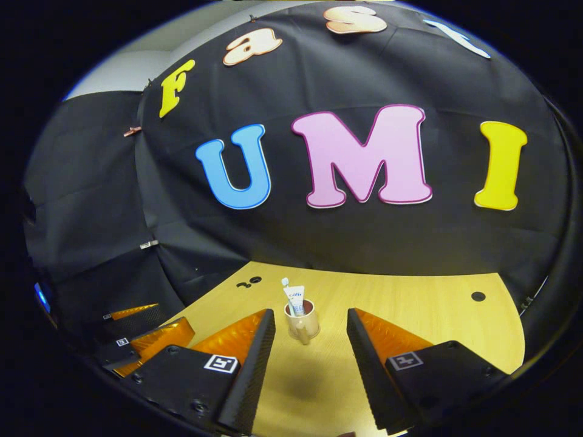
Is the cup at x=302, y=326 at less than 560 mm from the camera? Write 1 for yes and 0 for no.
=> 1
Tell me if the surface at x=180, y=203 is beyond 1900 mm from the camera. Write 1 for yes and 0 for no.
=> 0
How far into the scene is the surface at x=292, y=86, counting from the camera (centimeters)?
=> about 46.2 cm
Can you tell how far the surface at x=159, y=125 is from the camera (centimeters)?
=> about 74.6 cm
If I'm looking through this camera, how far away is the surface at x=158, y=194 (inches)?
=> about 33.8 in
